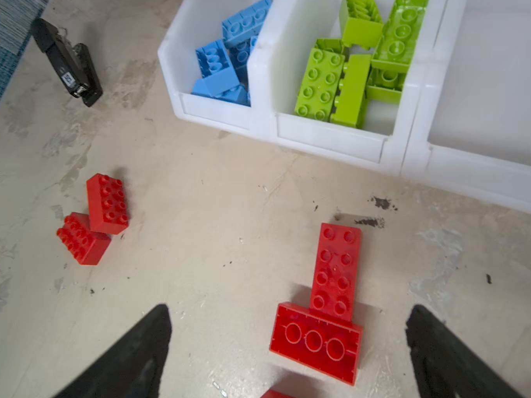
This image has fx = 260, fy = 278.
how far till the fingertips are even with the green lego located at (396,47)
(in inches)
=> 7.1 inches.
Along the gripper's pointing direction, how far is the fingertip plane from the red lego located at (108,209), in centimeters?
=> 19.2 centimeters.
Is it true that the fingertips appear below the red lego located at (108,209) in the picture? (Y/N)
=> Y.
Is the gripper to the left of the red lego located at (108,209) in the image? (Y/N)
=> N.
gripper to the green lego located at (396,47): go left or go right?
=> Right.
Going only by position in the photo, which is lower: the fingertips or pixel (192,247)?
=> The fingertips.
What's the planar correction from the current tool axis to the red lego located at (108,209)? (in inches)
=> Left: 8.0 inches, down: 3.1 inches.
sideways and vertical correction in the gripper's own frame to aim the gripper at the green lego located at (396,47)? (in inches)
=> Right: 3.6 inches, up: 3.1 inches.
